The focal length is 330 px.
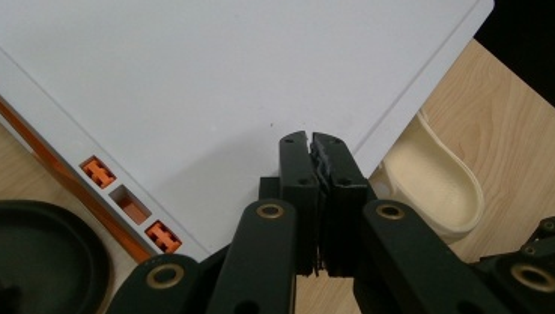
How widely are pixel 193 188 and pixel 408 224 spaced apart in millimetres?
63

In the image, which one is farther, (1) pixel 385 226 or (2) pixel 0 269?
(2) pixel 0 269

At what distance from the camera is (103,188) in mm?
91

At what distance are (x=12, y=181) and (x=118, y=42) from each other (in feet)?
0.64

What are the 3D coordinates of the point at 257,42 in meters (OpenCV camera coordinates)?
(-0.008, -0.047, 0.135)

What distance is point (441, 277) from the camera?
2.07 inches

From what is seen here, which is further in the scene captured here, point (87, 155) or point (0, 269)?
point (0, 269)

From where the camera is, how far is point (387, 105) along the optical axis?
0.14 m

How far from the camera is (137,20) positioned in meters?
0.12

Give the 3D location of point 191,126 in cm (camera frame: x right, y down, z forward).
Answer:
(-2.9, -1.0, 11.0)

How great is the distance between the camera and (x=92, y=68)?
0.354 ft

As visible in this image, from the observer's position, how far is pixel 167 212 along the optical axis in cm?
9.6

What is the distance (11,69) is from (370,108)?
0.13 meters

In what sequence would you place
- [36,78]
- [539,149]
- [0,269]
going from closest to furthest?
1. [36,78]
2. [0,269]
3. [539,149]

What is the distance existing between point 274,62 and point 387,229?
0.290 feet

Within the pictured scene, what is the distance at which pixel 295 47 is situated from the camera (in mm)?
139

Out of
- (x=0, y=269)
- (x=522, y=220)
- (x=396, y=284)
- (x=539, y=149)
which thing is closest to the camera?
(x=396, y=284)

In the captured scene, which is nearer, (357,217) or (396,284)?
(396,284)

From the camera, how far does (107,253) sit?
23.4 cm

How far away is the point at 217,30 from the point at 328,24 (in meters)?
0.05

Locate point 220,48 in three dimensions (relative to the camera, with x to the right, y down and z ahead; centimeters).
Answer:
(-2.2, -4.2, 12.8)

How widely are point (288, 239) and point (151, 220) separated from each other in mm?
48

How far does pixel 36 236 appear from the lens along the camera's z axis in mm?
214
